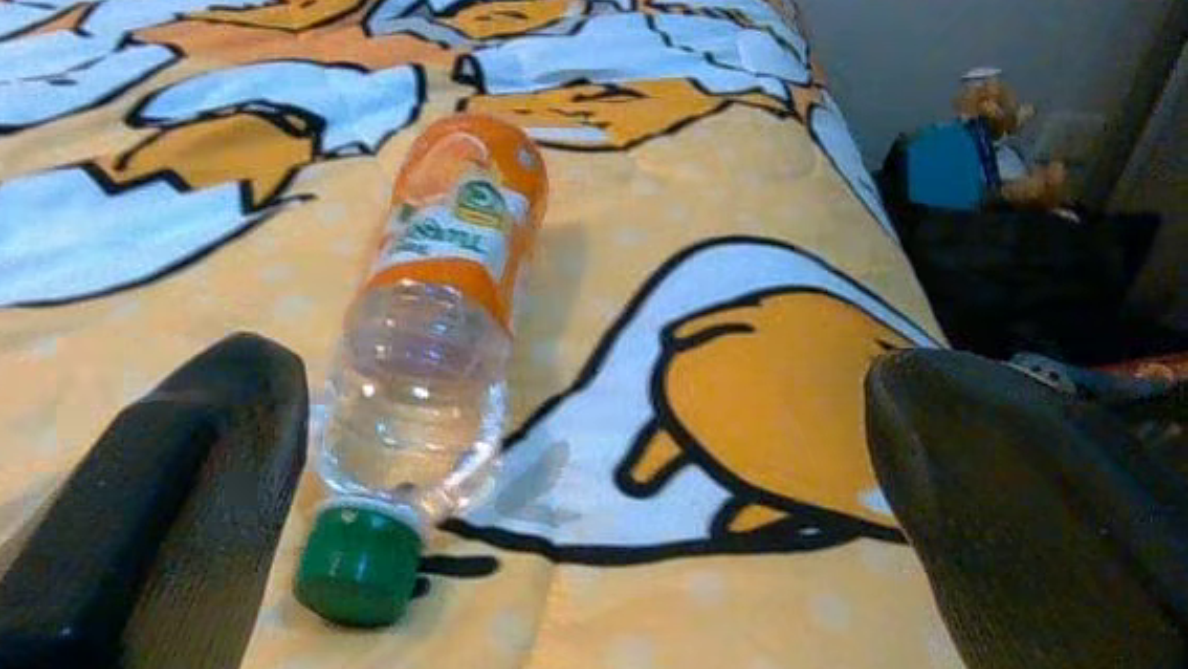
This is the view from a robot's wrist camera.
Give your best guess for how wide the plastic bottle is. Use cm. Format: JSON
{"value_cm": 5.3}
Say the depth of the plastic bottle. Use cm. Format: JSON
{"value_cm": 24.7}
